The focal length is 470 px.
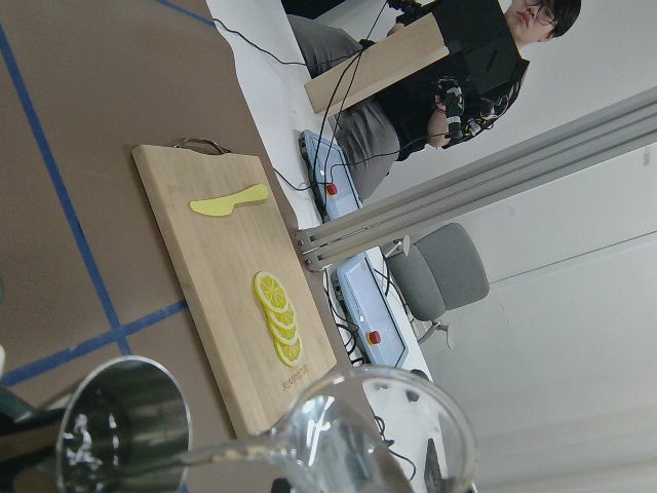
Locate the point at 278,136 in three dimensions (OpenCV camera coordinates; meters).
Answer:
(-0.118, -0.251, 1.094)

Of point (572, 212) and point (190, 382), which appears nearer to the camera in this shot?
point (190, 382)

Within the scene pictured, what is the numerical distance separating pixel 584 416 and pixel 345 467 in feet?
9.313

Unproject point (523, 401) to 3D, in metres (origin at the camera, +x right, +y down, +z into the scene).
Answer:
(1.057, 0.854, 2.594)

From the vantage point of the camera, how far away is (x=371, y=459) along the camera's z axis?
13.8 cm

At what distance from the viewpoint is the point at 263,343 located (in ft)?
1.824

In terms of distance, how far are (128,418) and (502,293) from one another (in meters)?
2.579

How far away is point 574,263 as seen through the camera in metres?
2.383

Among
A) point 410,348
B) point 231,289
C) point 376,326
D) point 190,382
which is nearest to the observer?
point 190,382

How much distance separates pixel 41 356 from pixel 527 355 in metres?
2.592

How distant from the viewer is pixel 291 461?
0.130 m

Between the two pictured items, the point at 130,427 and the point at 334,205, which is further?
the point at 334,205

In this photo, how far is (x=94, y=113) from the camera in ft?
1.557

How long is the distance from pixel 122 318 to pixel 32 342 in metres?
0.082

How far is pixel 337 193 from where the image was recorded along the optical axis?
1202mm

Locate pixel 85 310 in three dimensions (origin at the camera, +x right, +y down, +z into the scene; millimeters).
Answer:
(-200, 54, 389)

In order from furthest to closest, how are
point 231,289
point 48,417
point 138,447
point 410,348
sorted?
point 410,348
point 231,289
point 138,447
point 48,417

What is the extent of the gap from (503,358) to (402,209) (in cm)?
219.9

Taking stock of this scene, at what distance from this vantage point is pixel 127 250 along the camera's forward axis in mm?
449

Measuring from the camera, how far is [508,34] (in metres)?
1.154

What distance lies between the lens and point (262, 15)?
4.173 feet

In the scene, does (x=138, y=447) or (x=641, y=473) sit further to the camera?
(x=641, y=473)

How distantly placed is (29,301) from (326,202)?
81.7 cm
